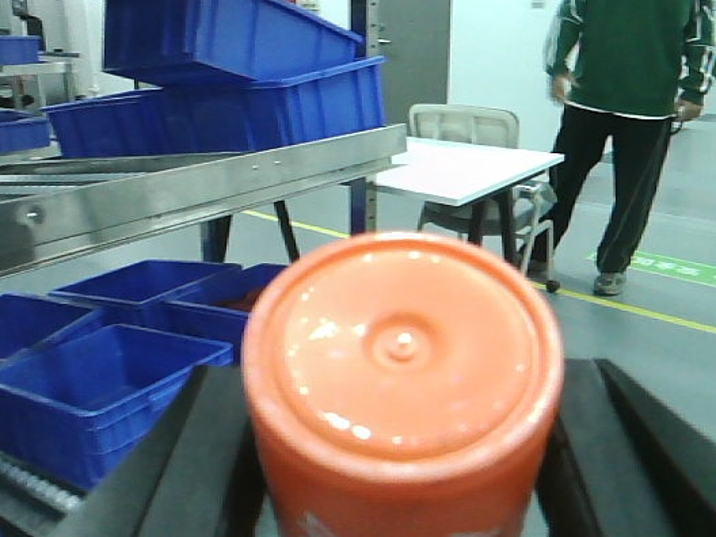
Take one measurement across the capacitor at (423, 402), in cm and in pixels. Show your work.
Physical size ≈ 4.0 cm
Edges: (247, 402), (559, 402)
Size in pixels = 559 - 247 = 312 px
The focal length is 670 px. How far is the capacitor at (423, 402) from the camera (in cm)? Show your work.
Depth = focal length × physical size / size in pixels = 670 × 4.0 / 312 = 8.6 cm
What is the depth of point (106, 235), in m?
0.916
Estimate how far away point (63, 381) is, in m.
1.547
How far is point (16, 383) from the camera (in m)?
1.440
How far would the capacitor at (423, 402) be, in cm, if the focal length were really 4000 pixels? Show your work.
Depth = focal length × physical size / size in pixels = 4000 × 4.0 / 312 = 51.3 cm
